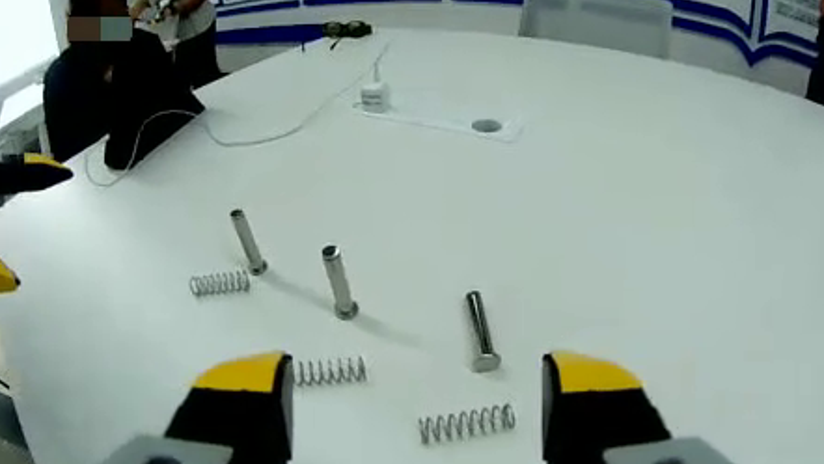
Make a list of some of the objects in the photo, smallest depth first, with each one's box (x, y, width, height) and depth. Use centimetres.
- metal spring: [418, 404, 98, 41]; 18.3 cm
- metal pin: [466, 291, 35, 82]; 20.7 cm
- metal spring: [293, 356, 74, 30]; 21.6 cm
- metal pin: [323, 244, 35, 77]; 25.4 cm
- metal spring: [190, 268, 60, 28]; 28.6 cm
- metal pin: [229, 209, 39, 67]; 29.3 cm
- black laptop: [104, 30, 101, 140]; 55.1 cm
- sunglasses: [323, 20, 50, 30]; 108.4 cm

